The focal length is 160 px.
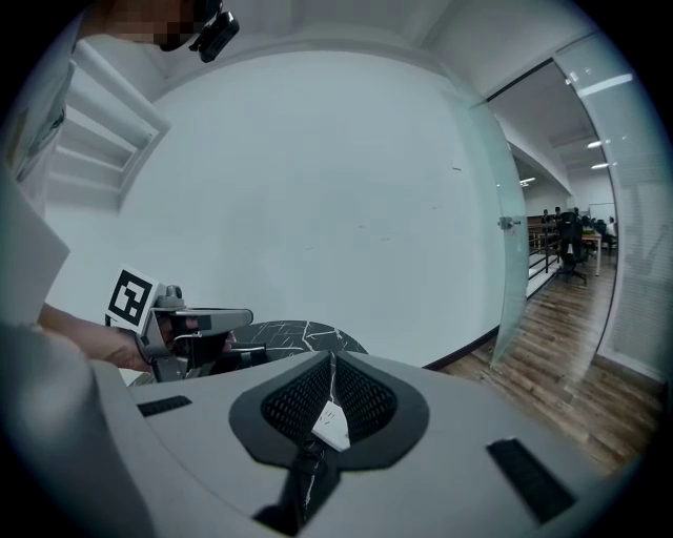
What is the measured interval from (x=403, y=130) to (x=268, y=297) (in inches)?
46.07

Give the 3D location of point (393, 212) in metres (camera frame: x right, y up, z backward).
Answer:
(0.296, 0.301, -0.744)

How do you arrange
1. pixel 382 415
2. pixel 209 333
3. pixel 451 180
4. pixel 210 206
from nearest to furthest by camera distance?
pixel 382 415 < pixel 209 333 < pixel 210 206 < pixel 451 180

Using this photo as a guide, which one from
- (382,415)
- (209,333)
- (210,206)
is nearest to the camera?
(382,415)

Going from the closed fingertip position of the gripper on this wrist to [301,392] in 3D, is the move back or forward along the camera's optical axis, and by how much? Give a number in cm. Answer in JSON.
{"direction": "back", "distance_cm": 3.4}

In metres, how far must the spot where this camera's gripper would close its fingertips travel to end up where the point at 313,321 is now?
0.676

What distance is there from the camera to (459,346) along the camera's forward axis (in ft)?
3.163

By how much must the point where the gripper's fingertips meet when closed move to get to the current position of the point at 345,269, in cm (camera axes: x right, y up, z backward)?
(5.5, 6.6, -63.6)

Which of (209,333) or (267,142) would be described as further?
(267,142)

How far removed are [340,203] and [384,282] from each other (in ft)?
1.453

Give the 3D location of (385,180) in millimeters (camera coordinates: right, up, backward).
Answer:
(254, 467, -716)

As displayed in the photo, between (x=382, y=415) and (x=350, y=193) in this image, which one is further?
(x=350, y=193)

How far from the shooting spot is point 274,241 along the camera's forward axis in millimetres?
674

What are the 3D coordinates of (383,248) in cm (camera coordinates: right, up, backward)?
(23.8, 11.8, -75.9)

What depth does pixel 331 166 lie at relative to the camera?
67.0 centimetres

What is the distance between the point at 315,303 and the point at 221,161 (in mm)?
848

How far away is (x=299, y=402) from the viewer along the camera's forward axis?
0.071 metres

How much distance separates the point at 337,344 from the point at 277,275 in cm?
43.1

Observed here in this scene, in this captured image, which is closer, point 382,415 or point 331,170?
point 382,415

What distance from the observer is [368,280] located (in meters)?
0.768

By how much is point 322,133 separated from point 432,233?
30.97 inches

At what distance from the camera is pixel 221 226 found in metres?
0.625

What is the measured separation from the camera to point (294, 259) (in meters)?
0.699

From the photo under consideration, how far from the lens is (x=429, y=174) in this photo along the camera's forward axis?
2.447 feet

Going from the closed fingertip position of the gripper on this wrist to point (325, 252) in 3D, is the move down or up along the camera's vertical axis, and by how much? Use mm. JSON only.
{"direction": "up", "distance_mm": 142}

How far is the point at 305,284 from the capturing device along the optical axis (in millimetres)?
721

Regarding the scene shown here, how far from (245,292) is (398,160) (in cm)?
102.6
